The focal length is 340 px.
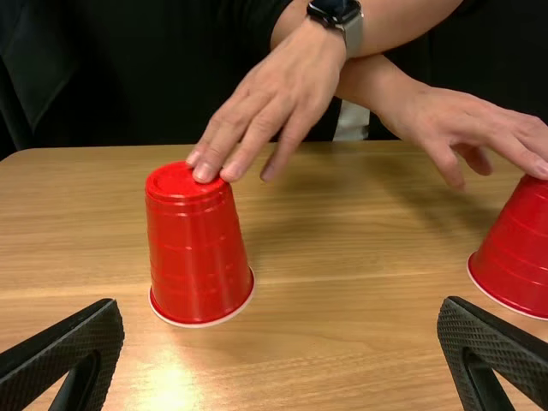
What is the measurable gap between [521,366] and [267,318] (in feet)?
0.780

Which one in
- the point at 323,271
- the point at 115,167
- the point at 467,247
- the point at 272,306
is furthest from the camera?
the point at 115,167

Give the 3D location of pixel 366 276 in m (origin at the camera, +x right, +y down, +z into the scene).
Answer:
(0.087, 0.071, 0.324)

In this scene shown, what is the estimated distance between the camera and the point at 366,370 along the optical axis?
24.2 cm

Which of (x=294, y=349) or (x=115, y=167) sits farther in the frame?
(x=115, y=167)

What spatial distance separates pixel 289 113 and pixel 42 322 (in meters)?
0.267

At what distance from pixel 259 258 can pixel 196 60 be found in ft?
1.308

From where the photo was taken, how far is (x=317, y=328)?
0.273 meters

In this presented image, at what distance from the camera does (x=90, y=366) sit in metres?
0.068

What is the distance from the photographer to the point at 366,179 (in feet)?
1.630

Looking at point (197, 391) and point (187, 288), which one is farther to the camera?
point (187, 288)

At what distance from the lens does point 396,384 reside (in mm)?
233

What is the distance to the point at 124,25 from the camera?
1.770ft

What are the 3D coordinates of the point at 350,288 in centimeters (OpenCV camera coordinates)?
(6.8, 7.9, 31.0)

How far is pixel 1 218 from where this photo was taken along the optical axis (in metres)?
0.400

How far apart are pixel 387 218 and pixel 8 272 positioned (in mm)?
410

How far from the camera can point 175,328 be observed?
271 millimetres

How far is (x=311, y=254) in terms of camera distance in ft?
1.155

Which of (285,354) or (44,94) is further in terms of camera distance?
(44,94)

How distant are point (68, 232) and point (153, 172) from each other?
0.652 ft

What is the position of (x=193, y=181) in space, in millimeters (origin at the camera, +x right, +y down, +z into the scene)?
(-61, -16, 245)

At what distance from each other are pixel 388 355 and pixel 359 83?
265 mm

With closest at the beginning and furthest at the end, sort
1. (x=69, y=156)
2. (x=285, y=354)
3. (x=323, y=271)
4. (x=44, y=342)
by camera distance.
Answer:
(x=44, y=342) < (x=285, y=354) < (x=323, y=271) < (x=69, y=156)
